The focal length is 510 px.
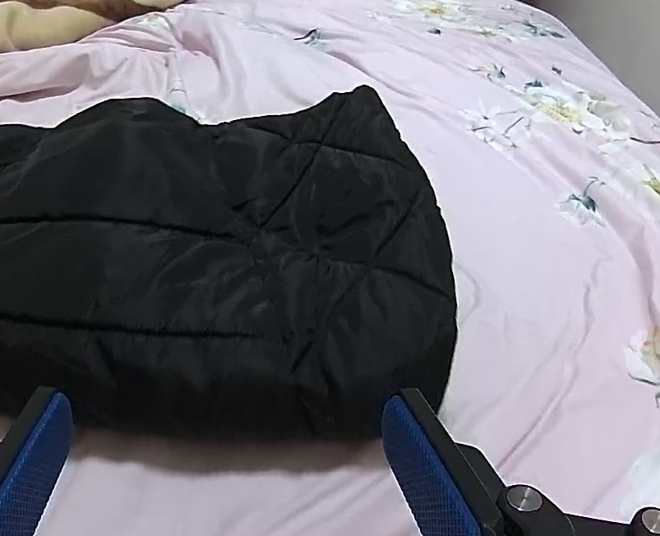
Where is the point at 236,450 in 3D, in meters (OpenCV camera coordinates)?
(-0.050, 0.103, 0.269)

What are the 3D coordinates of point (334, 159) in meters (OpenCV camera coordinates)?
(0.004, -0.069, 0.320)

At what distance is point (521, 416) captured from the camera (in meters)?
0.29

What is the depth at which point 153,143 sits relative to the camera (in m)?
0.31

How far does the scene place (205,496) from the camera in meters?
0.25

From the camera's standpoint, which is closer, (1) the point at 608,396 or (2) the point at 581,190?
(1) the point at 608,396

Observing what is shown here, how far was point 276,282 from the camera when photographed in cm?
27.3

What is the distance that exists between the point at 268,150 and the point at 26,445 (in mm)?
287

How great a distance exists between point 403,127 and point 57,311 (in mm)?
443

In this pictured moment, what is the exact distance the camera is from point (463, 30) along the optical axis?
916 millimetres

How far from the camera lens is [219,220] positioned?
0.30 m

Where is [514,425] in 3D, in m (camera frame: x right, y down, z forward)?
(0.117, 0.094, 0.287)

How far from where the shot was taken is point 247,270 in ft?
0.90

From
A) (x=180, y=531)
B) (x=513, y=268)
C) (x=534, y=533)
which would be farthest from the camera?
(x=513, y=268)

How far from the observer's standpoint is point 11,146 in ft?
1.11

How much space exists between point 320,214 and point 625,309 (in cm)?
27.0

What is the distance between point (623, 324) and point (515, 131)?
318mm

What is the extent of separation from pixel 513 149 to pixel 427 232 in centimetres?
33.7

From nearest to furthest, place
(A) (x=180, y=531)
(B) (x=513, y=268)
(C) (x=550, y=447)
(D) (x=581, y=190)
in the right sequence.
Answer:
(A) (x=180, y=531)
(C) (x=550, y=447)
(B) (x=513, y=268)
(D) (x=581, y=190)

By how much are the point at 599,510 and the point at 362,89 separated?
0.32m

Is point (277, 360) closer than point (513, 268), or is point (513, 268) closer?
point (277, 360)

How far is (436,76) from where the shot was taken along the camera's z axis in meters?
0.70

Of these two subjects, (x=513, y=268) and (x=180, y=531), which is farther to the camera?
(x=513, y=268)
